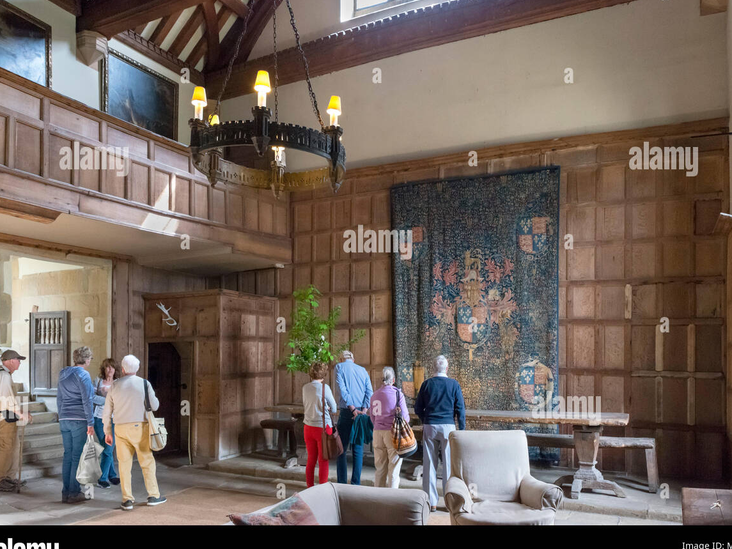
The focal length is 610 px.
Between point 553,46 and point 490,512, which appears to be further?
point 553,46

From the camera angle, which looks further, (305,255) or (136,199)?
(305,255)

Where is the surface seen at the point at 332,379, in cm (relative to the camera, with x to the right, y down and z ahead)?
(-53, 163, 947)

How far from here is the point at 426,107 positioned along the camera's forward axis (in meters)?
9.10

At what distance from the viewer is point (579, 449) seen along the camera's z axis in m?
6.55

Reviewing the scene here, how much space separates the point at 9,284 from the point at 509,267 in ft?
31.1

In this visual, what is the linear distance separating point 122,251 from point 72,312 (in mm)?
1861

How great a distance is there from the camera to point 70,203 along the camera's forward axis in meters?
6.80

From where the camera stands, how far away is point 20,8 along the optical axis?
26.1 feet

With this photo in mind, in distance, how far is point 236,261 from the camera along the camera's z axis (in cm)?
976

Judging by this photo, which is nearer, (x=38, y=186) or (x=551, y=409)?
(x=38, y=186)

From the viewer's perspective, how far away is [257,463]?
331 inches

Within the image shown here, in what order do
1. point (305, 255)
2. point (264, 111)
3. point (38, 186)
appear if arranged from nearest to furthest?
point (264, 111) → point (38, 186) → point (305, 255)

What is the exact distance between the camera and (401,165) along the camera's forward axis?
9329mm

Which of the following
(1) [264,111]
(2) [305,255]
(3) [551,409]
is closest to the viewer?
(1) [264,111]

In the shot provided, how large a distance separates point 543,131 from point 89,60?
6.50 m

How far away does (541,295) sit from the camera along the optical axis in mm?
8042

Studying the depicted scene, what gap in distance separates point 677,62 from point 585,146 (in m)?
1.43

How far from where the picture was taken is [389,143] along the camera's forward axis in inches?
370

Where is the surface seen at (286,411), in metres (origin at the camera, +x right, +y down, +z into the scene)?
(-1.08, 1.86, 8.29)

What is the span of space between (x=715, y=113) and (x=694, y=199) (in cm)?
105

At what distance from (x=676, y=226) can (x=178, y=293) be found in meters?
7.08

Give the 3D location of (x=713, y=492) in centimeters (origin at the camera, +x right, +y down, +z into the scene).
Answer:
(234, 147, 405)
